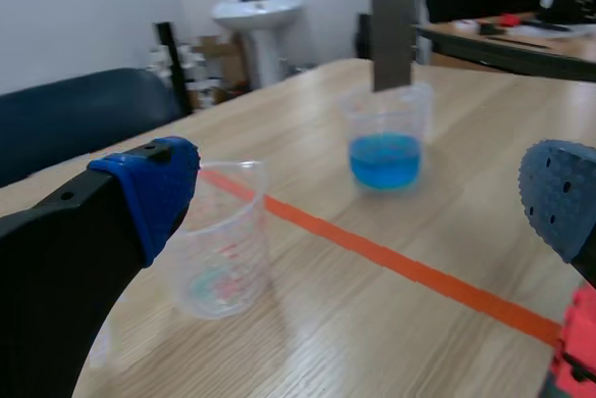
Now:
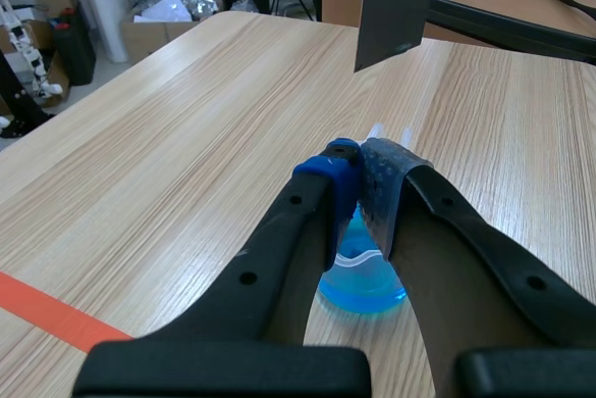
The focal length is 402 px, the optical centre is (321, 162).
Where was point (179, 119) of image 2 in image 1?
[301, 105]
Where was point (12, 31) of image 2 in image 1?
[202, 92]
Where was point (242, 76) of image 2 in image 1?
[349, 88]
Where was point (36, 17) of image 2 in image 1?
[219, 86]
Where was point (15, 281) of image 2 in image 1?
hidden
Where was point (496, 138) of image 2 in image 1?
[527, 122]
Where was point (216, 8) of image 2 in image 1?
hidden
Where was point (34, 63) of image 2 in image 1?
hidden
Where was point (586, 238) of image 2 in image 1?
hidden
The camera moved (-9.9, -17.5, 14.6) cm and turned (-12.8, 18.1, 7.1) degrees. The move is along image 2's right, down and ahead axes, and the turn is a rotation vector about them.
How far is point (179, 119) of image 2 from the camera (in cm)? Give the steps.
In image 1: (301, 105)
Lens distortion: small
Without the rotation = (301, 105) rotated by (12.8, -18.1, -7.1) degrees = (147, 12)
Parallax in y = 12 - 119 = -107 px
Pixels from centre = 12 - 162 = -150 px
Depth = (focal length * move down - pixels from centre * move ahead) / parallax = (402 * (-17.5) - (-150) * 14.6) / (-107) = (-7035 - (-2190)) / (-107) = -4845 / (-107) = 45.3 cm
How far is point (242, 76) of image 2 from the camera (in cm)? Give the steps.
In image 1: (349, 88)
Lens distortion: small
Without the rotation = (349, 88) rotated by (12.8, -18.1, -7.1) degrees = (200, -10)
Parallax in y = -10 - 76 = -86 px
Pixels from centre = -10 - 162 = -172 px
Depth = (focal length * move down - pixels from centre * move ahead) / parallax = (402 * (-17.5) - (-172) * 14.6) / (-86) = (-7035 - (-2511.2)) / (-86) = -4523.8 / (-86) = 52.6 cm
